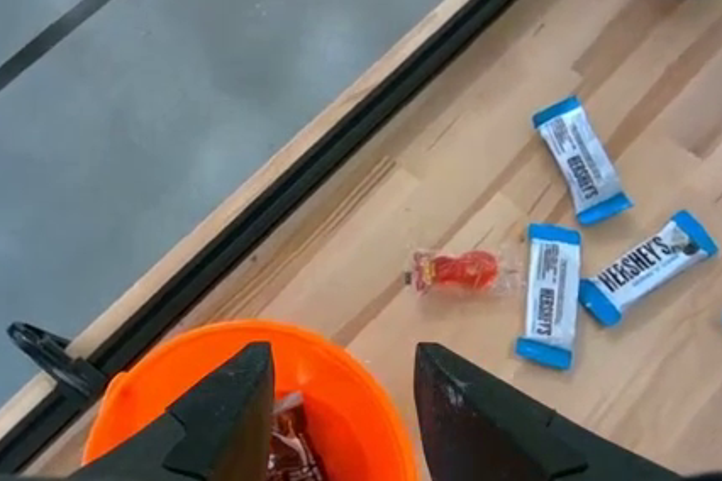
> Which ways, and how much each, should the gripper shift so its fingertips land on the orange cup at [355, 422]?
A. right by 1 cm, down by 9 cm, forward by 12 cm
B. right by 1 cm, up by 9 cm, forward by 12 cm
A.
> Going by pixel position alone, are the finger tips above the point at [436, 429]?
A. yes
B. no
A.
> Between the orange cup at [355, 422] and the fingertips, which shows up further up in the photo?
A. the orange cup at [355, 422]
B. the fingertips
B.
